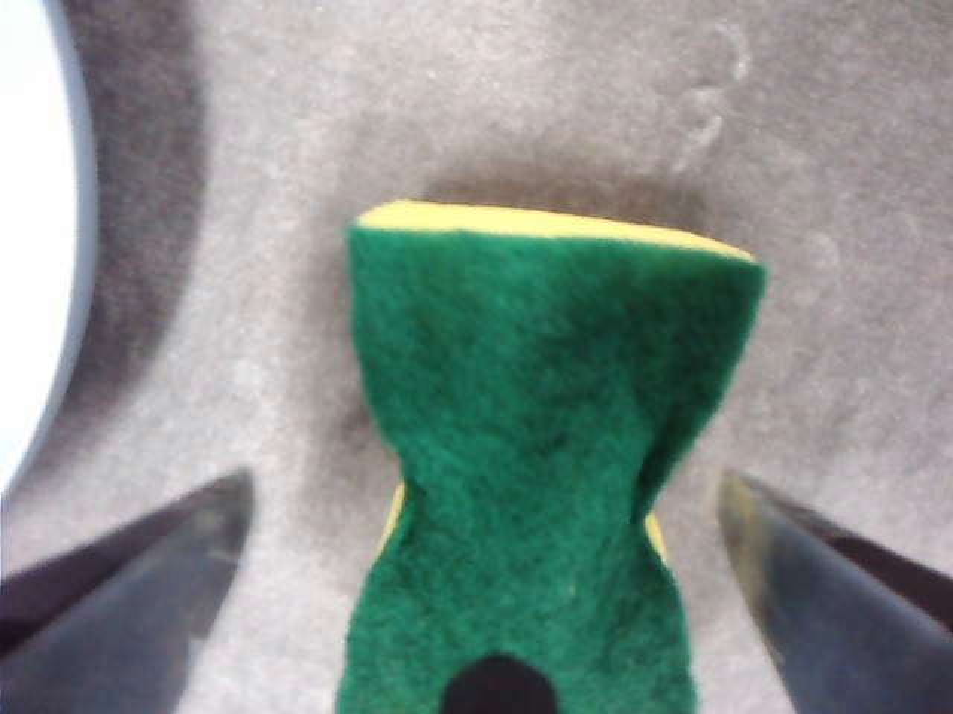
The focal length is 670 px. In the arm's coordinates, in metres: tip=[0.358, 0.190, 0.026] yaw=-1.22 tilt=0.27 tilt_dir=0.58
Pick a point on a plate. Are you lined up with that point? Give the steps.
Plate: pixel (30, 238)
Where the gripper would land: (487, 484)
Offset right in the picture ≈ -0.089 m
Offset up in the picture ≈ 0.047 m
Picture right, in the arm's axes = (cos(yaw), sin(yaw)) = (cos(-1.22), sin(-1.22)) = (0.344, -0.939)
Picture up, in the arm's axes = (-sin(yaw), cos(yaw)) = (0.939, 0.344)
Move = offset right · picture right + offset up · picture up = -0.089 · (0.344, -0.939) + 0.047 · (0.939, 0.344) = (0.014, 0.100) m
Goal = tip + move = (0.358, 0.190) + (0.014, 0.100) = (0.372, 0.290) m
Length of the move = √(0.014² + 0.100²) = 0.101 m
Lined up (within 0.02 m)? 0.101 ≥ 0.02, so no
